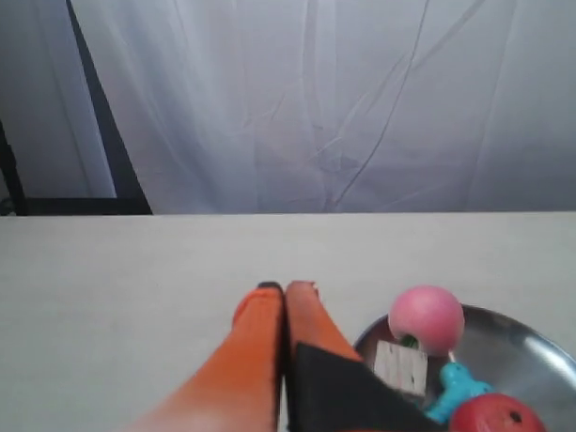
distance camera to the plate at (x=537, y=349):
0.528 meters.
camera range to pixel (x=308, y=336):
0.089 meters.
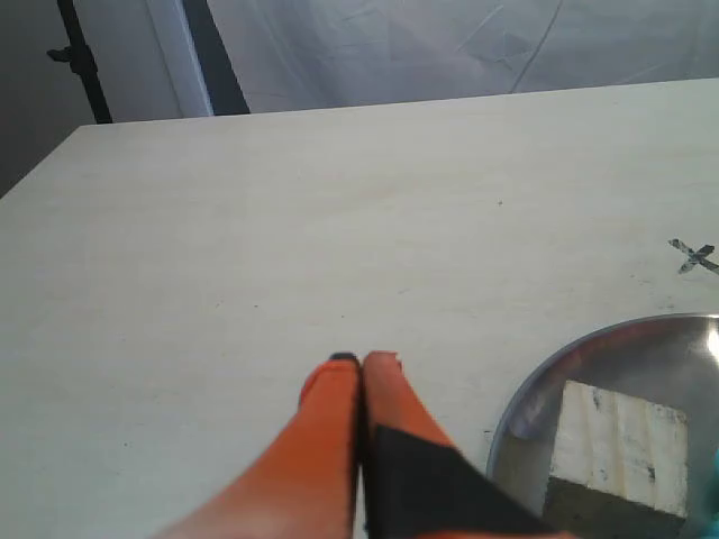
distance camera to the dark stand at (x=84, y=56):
0.761 meters.
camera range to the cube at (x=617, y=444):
0.224 meters.
